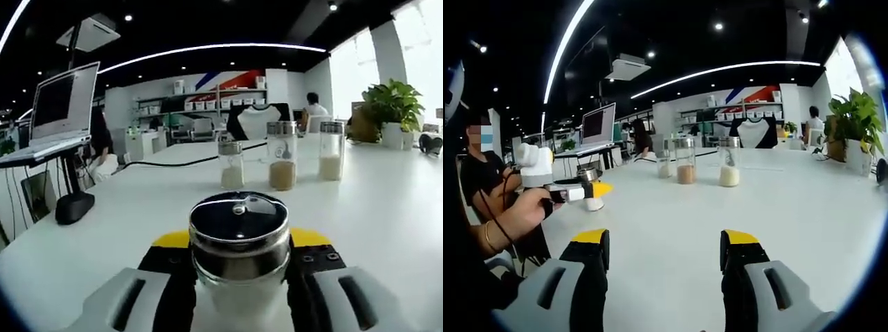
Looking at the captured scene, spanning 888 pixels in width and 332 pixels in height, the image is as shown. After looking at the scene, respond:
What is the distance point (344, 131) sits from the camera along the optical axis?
0.942 feet

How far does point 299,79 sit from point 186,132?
144.46 inches

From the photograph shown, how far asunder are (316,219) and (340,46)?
423.7 centimetres

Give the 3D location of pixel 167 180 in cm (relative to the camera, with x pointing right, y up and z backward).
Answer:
(-12.8, -3.5, -40.2)

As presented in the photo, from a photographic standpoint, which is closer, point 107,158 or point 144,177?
point 144,177

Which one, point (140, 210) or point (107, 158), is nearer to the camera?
point (140, 210)

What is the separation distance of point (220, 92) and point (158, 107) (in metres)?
1.993

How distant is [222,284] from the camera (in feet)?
0.235

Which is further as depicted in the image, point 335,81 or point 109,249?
point 335,81

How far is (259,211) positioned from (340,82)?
170.37 inches

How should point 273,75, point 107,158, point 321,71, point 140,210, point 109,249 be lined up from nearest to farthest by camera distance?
point 109,249 → point 140,210 → point 107,158 → point 321,71 → point 273,75

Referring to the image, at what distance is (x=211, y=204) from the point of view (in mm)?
88

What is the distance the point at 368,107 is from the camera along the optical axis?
2.086ft

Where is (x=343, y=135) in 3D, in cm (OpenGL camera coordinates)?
(24.3, 5.9, -28.8)

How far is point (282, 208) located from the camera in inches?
3.12

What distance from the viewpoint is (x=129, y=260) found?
147 mm

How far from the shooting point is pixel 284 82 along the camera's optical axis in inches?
177.44

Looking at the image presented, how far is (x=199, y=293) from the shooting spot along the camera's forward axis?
0.114 m

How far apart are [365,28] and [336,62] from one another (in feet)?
4.704

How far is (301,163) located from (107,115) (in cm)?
644.1

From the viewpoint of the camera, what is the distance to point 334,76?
3.151 meters

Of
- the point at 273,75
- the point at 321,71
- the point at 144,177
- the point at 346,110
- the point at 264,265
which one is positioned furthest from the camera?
the point at 273,75

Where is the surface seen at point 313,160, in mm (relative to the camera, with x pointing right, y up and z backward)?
(281, 14, -490)
